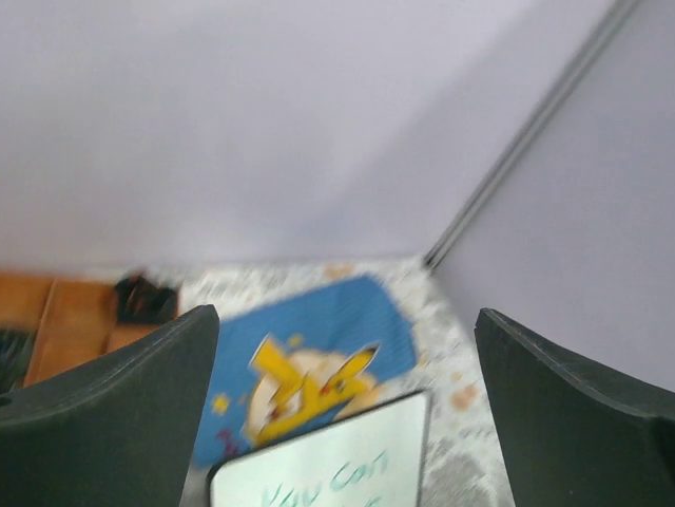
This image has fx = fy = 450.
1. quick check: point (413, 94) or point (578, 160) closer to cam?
Point (413, 94)
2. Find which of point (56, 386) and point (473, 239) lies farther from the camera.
Point (473, 239)
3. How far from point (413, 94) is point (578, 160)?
Approximately 0.354 meters
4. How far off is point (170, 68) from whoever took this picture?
Approximately 0.545 meters
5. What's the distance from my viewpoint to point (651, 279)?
Approximately 0.717 meters
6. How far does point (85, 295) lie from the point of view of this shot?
Approximately 0.678 meters
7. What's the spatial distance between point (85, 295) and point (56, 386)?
Approximately 0.674 meters
